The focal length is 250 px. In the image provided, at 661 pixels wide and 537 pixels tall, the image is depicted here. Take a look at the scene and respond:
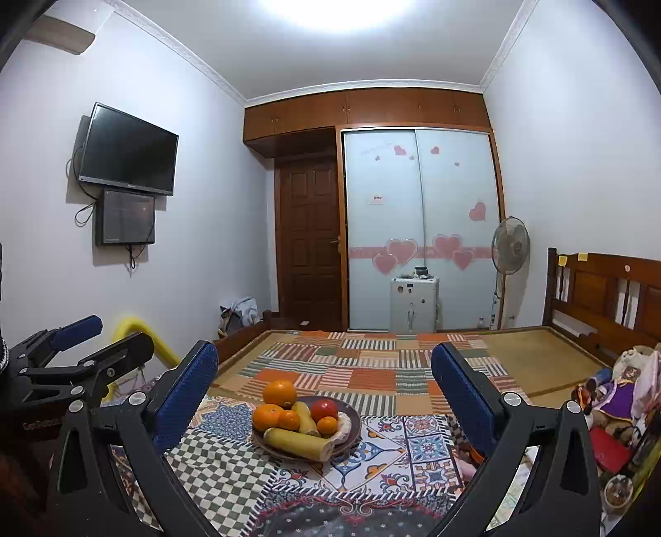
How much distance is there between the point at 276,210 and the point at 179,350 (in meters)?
2.016

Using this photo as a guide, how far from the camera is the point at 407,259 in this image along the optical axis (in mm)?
2151

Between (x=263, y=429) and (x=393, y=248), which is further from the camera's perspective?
(x=393, y=248)

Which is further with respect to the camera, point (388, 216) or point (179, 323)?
point (388, 216)

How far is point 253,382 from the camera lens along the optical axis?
36.43 inches

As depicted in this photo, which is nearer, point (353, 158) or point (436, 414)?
point (436, 414)

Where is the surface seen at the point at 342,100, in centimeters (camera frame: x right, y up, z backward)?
(19.1, 169.1, -208.0)

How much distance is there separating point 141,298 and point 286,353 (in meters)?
0.918

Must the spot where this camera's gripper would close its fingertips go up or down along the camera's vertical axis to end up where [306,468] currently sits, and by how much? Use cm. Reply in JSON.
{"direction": "down", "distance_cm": 26.0}

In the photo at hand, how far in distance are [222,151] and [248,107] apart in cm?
76.9

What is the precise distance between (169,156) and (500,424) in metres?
1.801

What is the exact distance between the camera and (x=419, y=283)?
1781mm

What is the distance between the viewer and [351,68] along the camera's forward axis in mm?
1768

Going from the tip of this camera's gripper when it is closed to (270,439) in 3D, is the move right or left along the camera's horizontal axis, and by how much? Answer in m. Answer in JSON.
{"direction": "left", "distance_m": 0.084}

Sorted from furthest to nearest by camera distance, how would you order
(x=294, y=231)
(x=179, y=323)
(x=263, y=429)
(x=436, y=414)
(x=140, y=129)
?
(x=294, y=231) → (x=179, y=323) → (x=140, y=129) → (x=436, y=414) → (x=263, y=429)

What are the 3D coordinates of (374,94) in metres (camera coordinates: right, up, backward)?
(0.499, 1.741, -2.002)

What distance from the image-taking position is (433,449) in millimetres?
318

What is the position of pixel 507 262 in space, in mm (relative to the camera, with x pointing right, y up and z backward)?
(1308, 79, -1475)

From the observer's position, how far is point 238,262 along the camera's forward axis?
7.835 feet

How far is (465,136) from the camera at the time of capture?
1.875m

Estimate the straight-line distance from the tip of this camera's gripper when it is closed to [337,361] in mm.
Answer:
1055

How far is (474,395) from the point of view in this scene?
7.5cm

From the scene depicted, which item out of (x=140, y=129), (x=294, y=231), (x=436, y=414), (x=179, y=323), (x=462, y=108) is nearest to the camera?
(x=436, y=414)

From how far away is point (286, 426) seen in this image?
35.4cm

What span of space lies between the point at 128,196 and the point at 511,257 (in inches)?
96.06

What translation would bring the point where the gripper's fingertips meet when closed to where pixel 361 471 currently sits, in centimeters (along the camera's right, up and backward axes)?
(5.6, -25.9, -16.5)

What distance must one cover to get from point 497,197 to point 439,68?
4.334ft
